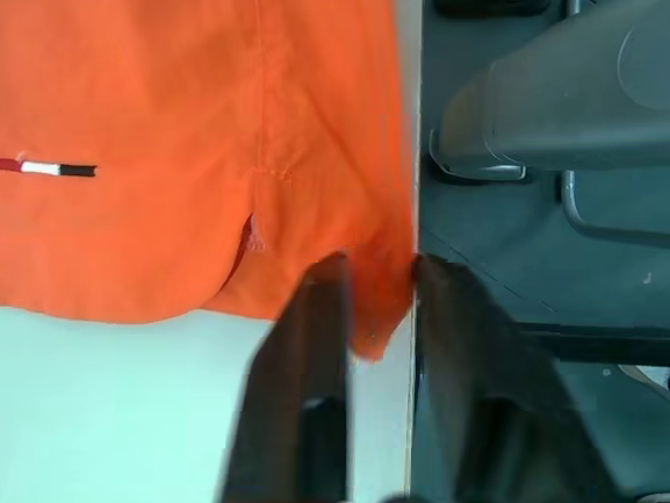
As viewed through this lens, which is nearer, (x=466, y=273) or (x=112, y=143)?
(x=466, y=273)

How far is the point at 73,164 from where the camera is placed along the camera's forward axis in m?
0.15

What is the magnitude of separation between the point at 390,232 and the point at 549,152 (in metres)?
0.22

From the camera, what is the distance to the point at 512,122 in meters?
0.30

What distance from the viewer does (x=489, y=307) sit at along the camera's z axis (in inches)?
3.10

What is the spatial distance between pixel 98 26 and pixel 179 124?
0.04 meters

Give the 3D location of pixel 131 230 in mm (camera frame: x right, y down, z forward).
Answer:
(-64, -7, 144)

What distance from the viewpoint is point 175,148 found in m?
0.14

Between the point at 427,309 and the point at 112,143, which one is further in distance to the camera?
the point at 112,143

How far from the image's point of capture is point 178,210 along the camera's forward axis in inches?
5.42

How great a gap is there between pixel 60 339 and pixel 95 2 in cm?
11.3

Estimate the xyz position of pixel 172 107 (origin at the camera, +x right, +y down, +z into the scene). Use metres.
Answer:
(-0.048, -0.043, 0.135)

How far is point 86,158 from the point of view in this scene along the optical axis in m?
0.15

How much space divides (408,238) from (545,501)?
2.32 inches

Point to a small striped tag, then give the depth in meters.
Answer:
[37, 167], 0.153 meters

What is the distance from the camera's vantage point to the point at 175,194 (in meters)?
0.14

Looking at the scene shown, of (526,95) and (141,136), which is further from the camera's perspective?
(526,95)

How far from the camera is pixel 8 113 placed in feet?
0.50
